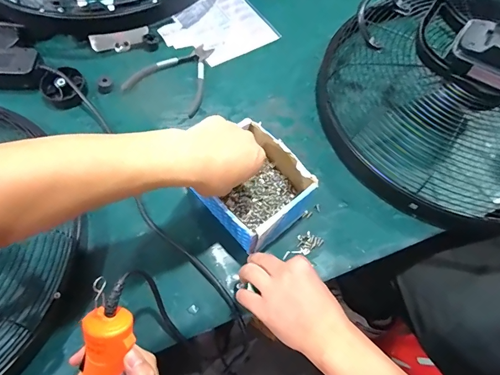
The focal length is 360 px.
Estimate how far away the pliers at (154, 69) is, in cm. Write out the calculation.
Edges: (124, 82), (198, 110)
True size across the view ≈ 13.1 cm
Apparent size = √((198 - 124)² + (110 - 82)²) = 79 px
Depth = focal length × true size / apparent size = 360 × 13.1 / 79 = 59.7 cm
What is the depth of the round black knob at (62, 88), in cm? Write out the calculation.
Edges: (39, 88), (87, 88)
True size across the view ≈ 7.7 cm
Apparent size = 87 - 39 = 48 px
Depth = focal length × true size / apparent size = 360 × 7.7 / 48 = 57.8 cm
